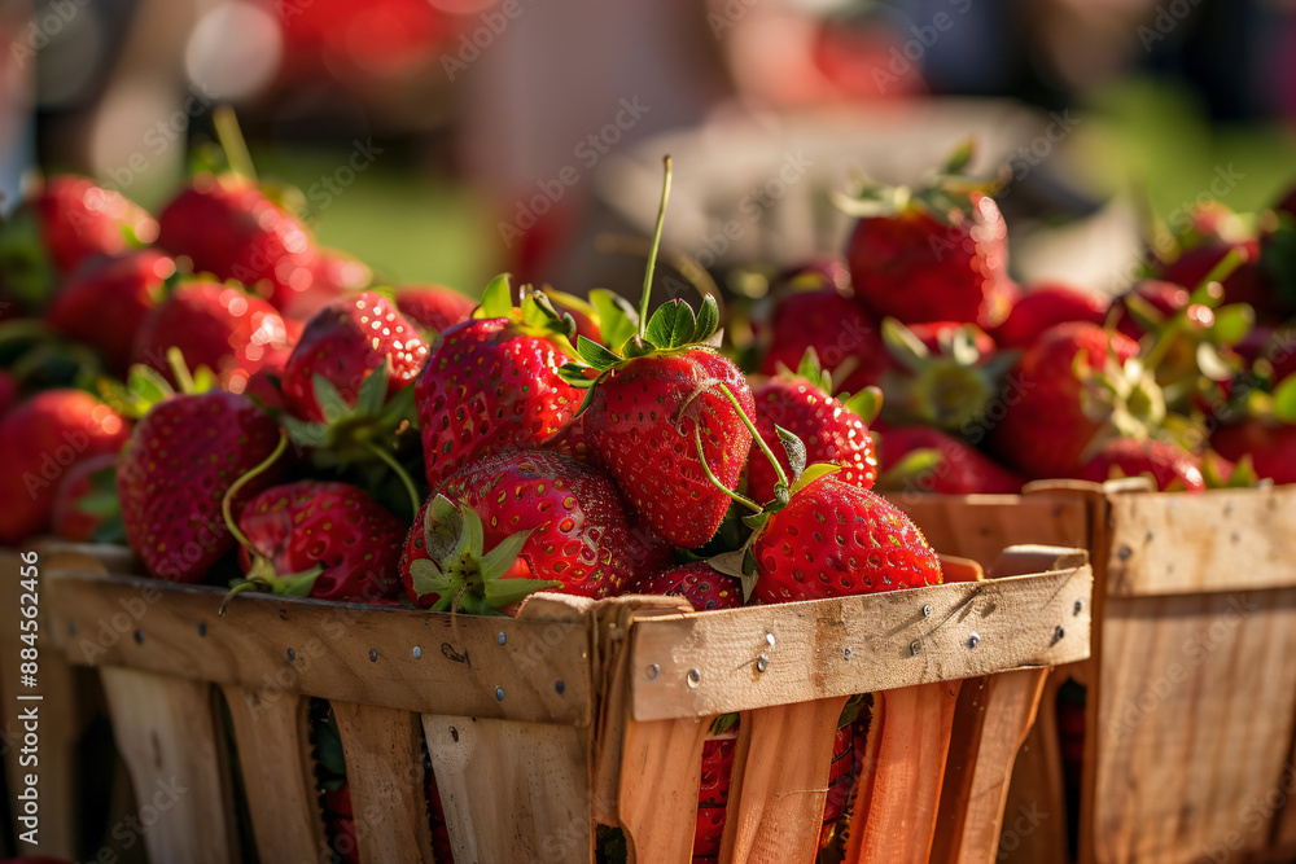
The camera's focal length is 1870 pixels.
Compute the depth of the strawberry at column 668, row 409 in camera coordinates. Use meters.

0.336 m.

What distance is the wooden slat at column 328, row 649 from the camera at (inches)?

13.6 in.

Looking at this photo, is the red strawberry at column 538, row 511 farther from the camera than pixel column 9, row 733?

Nope.

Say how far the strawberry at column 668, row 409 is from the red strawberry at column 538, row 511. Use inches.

1.2 in.

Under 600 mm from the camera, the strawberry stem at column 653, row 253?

Yep.

